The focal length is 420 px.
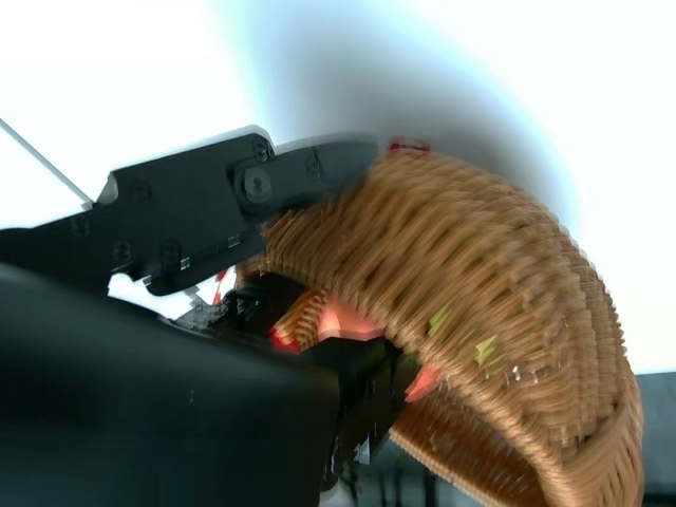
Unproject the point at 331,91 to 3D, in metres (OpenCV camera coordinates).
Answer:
(-0.004, -0.070, 0.177)

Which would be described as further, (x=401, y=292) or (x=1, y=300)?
(x=401, y=292)

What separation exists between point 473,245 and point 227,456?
0.077 m

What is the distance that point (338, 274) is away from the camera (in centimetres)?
11.2

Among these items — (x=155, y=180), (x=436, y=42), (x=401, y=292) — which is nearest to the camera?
(x=155, y=180)

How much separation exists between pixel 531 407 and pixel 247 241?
0.273ft

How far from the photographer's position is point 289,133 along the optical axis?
0.197 m

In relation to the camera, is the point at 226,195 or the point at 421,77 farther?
the point at 421,77

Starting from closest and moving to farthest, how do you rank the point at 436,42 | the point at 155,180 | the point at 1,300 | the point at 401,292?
1. the point at 1,300
2. the point at 155,180
3. the point at 401,292
4. the point at 436,42

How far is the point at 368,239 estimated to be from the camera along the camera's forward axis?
112mm

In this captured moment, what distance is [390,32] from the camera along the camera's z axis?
15.5 cm

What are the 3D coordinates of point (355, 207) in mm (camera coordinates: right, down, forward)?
(4, -14, 116)

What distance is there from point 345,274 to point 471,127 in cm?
10.4

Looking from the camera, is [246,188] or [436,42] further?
[436,42]

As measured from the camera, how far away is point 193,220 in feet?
0.270

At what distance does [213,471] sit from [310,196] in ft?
0.199

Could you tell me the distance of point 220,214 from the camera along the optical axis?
0.281 ft

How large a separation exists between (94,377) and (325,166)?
6.7 cm

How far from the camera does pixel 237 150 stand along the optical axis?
89 mm

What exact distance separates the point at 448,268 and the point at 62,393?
8.5cm

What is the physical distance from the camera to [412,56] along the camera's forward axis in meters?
0.160

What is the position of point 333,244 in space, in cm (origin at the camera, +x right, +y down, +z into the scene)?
(-0.2, -0.3, 11.4)

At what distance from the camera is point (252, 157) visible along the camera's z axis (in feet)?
0.299
